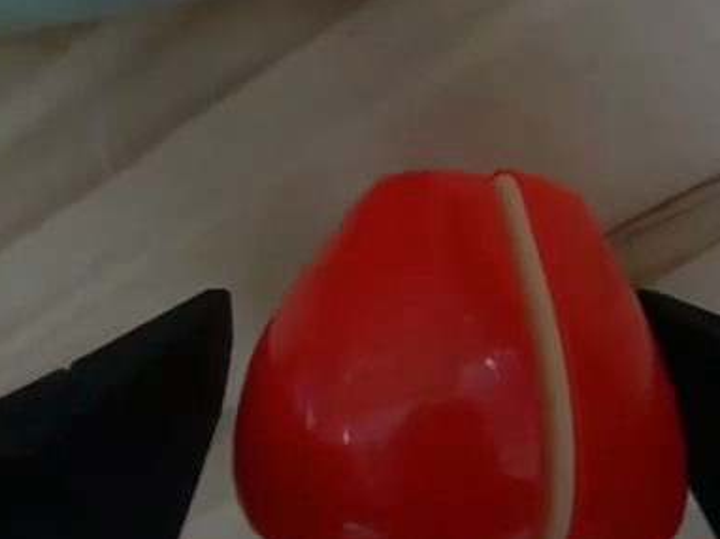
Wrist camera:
Straight-line range from the fingertips to the peach-coloured toy fruit at <458, 424>: 1.5 inches.
